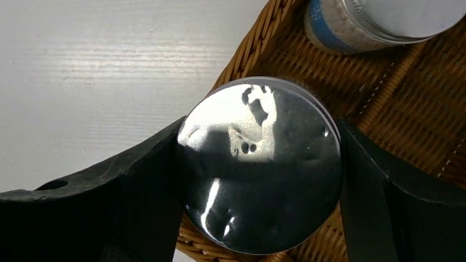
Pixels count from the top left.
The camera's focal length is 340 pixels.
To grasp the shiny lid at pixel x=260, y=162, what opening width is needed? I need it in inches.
Something like 2.2in.
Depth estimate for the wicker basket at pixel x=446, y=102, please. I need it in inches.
11.3in from the camera.
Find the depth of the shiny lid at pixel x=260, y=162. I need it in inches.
I'd estimate 4.4in.
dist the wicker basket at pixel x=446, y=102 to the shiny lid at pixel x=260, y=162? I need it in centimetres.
I'd say 23.0cm.
